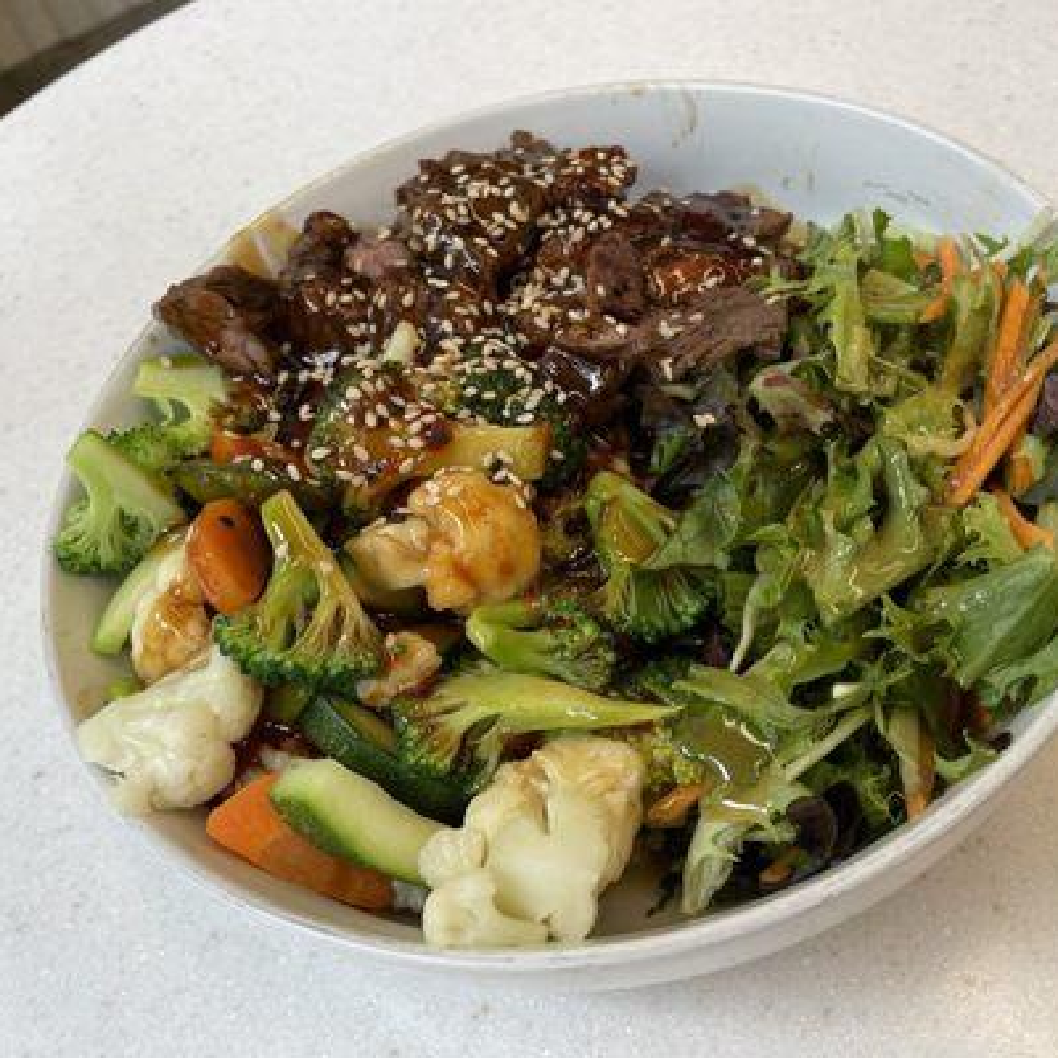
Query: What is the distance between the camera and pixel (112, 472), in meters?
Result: 0.385
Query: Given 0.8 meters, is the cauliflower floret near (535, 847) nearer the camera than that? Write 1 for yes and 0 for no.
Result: 1
